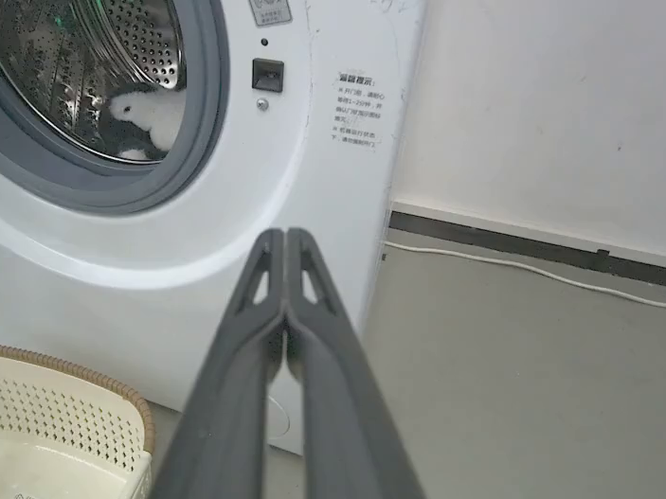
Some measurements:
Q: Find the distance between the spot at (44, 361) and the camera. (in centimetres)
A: 49.6 cm, roughly.
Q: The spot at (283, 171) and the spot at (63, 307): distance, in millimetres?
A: The distance is about 354 mm.
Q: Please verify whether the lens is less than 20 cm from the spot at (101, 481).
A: no
